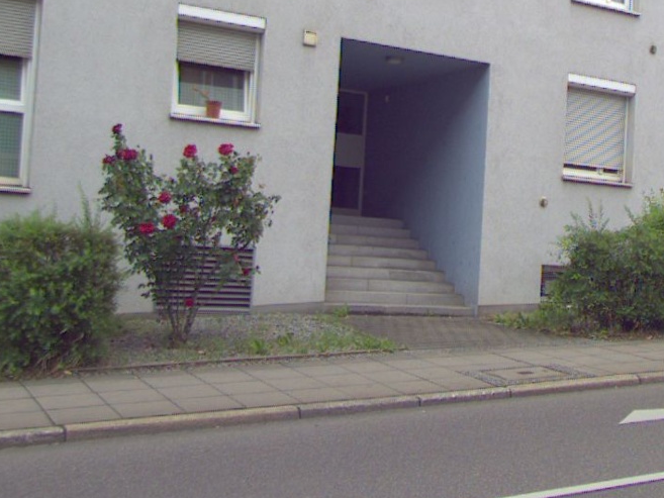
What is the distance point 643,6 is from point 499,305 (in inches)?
218

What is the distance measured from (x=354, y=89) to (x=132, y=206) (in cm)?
820

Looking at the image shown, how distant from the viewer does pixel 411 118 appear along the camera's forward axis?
1663cm

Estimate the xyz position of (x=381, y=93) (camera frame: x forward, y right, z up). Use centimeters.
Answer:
(1755, 89, 266)

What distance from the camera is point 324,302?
13809 mm

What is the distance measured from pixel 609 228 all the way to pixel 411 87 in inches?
198

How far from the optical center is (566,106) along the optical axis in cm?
1560

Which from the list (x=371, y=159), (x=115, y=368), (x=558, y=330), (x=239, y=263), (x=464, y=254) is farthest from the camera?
(x=371, y=159)

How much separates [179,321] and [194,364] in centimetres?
137

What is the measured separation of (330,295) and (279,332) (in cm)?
247

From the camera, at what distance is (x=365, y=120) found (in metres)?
18.2

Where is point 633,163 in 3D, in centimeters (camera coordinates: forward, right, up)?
(1601, 498, 135)

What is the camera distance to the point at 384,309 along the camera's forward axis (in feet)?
46.1

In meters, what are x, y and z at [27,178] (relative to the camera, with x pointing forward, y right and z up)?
(12.06, -3.54, 0.81)

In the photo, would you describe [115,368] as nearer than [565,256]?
Yes

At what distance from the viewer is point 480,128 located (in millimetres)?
14751

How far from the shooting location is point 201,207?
427 inches

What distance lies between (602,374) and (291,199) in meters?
5.24

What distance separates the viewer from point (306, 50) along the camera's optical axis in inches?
530

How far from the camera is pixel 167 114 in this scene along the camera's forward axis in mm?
12705

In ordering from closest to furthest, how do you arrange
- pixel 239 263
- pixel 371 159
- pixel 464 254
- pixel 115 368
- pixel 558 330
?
pixel 115 368 < pixel 239 263 < pixel 558 330 < pixel 464 254 < pixel 371 159

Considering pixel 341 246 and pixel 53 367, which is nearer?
pixel 53 367

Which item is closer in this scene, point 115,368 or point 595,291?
point 115,368
